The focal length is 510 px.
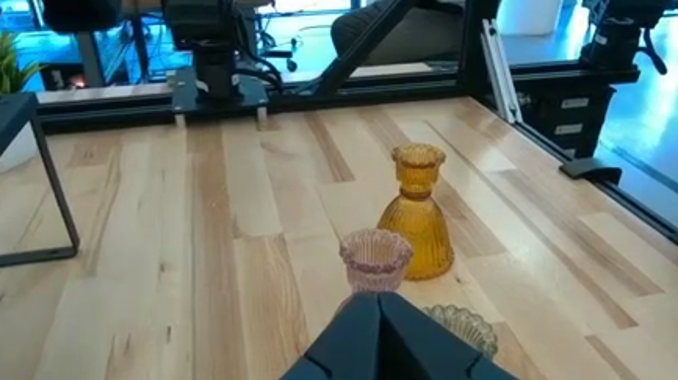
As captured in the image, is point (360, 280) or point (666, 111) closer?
point (360, 280)

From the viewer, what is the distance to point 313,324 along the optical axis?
35.8 centimetres

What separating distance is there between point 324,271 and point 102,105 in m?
0.484

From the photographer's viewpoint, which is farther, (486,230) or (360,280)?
(486,230)

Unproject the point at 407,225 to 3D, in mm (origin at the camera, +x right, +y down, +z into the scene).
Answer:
(54, 29, 400)

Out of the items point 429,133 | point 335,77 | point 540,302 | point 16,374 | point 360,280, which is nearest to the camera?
point 360,280

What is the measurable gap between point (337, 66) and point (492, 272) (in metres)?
0.429

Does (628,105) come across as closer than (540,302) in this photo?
No

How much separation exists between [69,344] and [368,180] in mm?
330

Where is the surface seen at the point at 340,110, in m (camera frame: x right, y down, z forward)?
(0.002, -0.115, 0.754)

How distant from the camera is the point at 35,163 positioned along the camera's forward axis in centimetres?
59.7

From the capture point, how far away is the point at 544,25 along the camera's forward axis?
3888 mm

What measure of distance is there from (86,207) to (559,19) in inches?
164.23

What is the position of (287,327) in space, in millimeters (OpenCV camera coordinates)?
(-37, 98, 354)

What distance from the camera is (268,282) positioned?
0.400 metres

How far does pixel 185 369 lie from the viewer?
319 millimetres

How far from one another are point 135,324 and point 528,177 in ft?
1.384

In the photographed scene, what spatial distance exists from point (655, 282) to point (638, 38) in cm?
54.6

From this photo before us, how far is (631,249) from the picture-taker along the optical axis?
1.437ft

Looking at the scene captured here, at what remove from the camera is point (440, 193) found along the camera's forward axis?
53.1 cm

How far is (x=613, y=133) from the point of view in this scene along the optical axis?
2727mm

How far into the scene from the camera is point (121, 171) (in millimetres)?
580

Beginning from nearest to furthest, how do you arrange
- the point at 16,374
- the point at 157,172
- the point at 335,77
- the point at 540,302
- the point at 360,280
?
the point at 360,280
the point at 16,374
the point at 540,302
the point at 157,172
the point at 335,77
